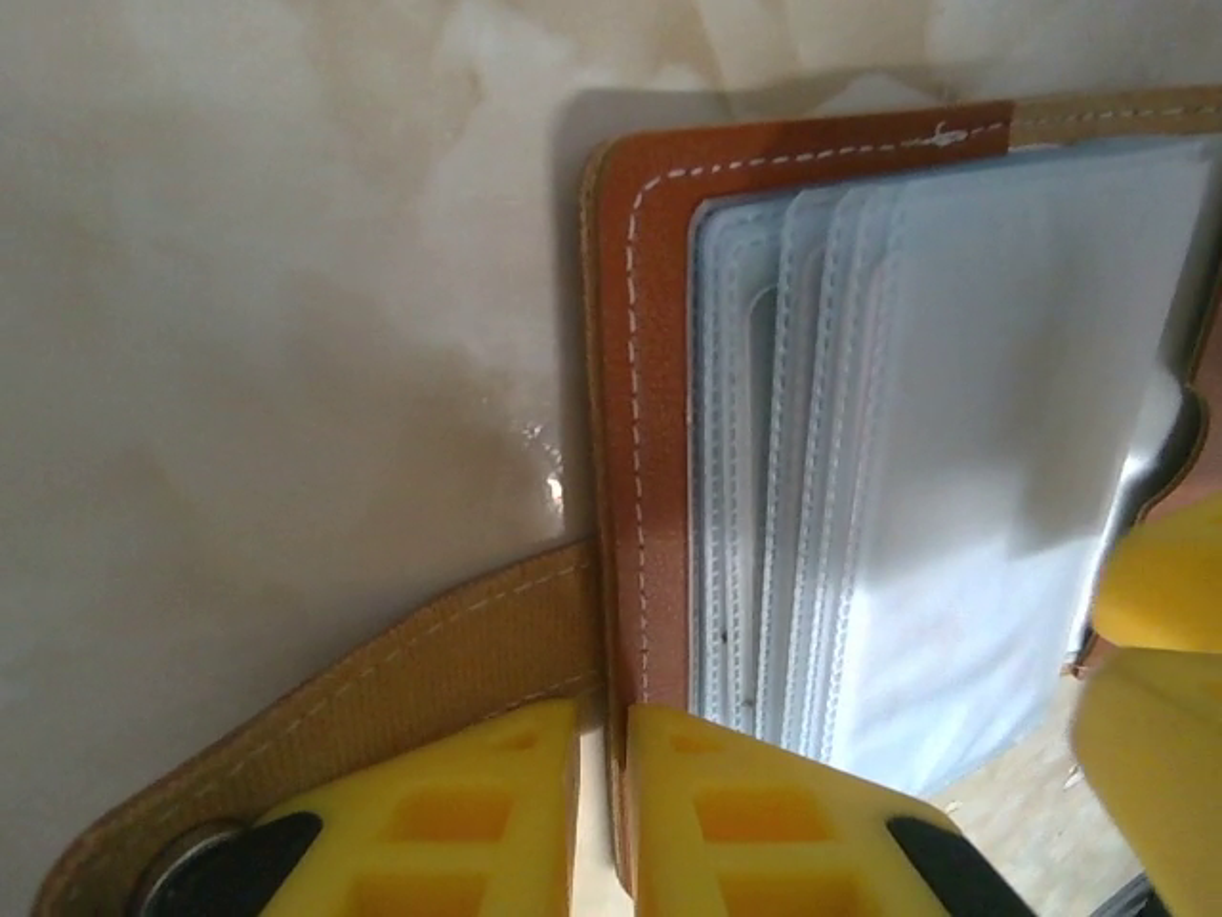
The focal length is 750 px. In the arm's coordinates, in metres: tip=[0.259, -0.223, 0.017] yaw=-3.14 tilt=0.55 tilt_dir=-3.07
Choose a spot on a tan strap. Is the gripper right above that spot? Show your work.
Tan strap: at (506, 640)
Where the gripper would land: (595, 727)
Error right in the image: about -0.011 m
Error up in the image: about 0.017 m
Image right, in the arm's axes = (cos(yaw), sin(yaw)) = (cos(-3.14), sin(-3.14)) = (-1.000, -0.002)
Image up, in the arm's axes = (-sin(yaw), cos(yaw)) = (0.002, -1.000)
Move = error right * image right + error up * image up = -0.011 * (-1.000, -0.002) + 0.017 * (0.002, -1.000) = (0.011, -0.017) m
Goal = tip + move = (0.259, -0.223) + (0.011, -0.017) = (0.270, -0.240) m
Distance to move = sqrt(0.011^2 + (-0.017)^2) = 0.02025 m
Lined up (within 0.02 m)? 0.02025 >= 0.02, so no
